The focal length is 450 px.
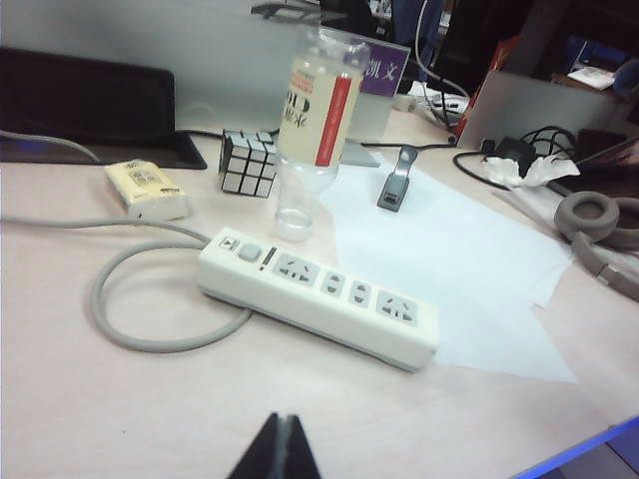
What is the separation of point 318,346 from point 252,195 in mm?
245

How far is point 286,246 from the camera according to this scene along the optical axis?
46.6cm

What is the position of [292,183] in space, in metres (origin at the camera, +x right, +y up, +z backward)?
(-0.035, 0.056, -0.437)

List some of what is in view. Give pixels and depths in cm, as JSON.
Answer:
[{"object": "power strip", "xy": [318, 295], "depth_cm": 34.6}, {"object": "pale worktop", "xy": [121, 400], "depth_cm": 27.4}]

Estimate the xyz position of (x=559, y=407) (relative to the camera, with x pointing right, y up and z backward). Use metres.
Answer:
(0.187, -0.135, -0.369)

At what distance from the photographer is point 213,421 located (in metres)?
0.278

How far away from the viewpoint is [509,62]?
94.8cm

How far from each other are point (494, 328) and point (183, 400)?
294mm

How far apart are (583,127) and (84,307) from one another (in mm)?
1185

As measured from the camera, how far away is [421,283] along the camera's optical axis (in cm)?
47.2

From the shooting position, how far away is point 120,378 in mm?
287

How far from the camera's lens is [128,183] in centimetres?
43.7

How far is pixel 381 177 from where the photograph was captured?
2.311 ft

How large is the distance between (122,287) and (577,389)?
1.275 feet

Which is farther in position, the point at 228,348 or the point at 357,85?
the point at 357,85

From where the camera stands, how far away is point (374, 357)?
36.2cm

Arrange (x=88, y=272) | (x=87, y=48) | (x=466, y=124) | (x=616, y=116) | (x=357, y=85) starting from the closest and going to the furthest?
(x=88, y=272), (x=357, y=85), (x=87, y=48), (x=466, y=124), (x=616, y=116)

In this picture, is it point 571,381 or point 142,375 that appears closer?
point 142,375
